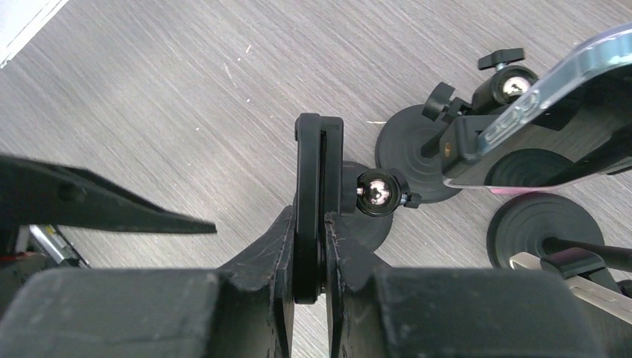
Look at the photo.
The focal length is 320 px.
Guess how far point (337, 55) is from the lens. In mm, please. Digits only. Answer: 394
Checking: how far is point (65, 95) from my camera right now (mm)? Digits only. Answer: 427
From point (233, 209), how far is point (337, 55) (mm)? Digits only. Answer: 227
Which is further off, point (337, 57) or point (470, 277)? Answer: point (337, 57)
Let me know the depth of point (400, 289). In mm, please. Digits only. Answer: 33
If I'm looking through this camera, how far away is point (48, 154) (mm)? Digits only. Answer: 421
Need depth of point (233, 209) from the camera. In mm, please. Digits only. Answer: 388
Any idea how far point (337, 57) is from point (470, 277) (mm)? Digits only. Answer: 394
